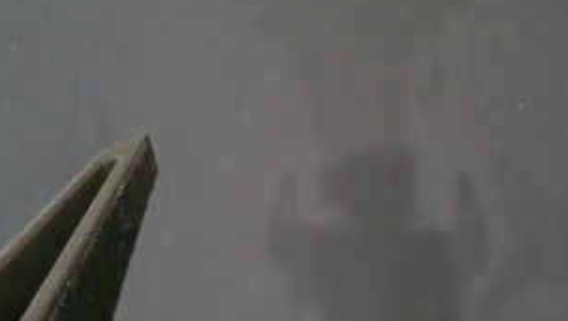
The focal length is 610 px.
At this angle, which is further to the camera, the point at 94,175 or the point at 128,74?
the point at 128,74

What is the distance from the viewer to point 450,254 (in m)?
0.370

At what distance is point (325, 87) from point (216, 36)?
0.243 feet

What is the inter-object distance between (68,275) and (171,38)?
0.316 meters

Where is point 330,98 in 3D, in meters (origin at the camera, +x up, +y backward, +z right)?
(0.038, -0.376, 0.030)

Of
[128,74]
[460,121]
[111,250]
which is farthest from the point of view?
[128,74]

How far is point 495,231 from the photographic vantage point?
1.198 ft

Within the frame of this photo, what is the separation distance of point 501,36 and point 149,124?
0.735 ft

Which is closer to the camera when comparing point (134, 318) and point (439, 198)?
point (439, 198)

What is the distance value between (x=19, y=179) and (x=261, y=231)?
6.27 inches

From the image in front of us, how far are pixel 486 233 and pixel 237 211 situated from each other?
0.156 m

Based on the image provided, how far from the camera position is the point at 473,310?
1.214ft

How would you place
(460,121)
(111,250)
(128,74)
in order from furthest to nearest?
(128,74), (460,121), (111,250)

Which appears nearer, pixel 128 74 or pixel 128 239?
pixel 128 239

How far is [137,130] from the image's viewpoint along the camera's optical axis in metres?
0.393

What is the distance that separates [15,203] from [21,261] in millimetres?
342

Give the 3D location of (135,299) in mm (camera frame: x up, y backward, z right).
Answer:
(-90, -400, -94)

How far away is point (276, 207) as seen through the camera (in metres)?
0.384

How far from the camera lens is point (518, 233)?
1.191 feet

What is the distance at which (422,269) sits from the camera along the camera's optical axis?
1.224 feet

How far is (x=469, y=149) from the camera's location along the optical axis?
1.197 feet

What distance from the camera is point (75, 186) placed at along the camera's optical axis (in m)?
0.106

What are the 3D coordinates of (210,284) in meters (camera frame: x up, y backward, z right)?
(-0.079, -0.392, -0.046)
